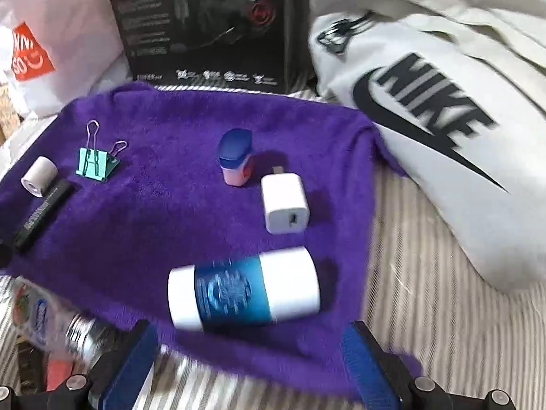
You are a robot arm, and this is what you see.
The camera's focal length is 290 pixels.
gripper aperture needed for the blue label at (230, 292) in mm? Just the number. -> 34
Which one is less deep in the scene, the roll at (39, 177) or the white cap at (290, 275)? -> white cap
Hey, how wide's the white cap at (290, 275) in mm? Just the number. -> 26
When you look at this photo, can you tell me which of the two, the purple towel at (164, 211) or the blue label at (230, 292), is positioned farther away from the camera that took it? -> purple towel
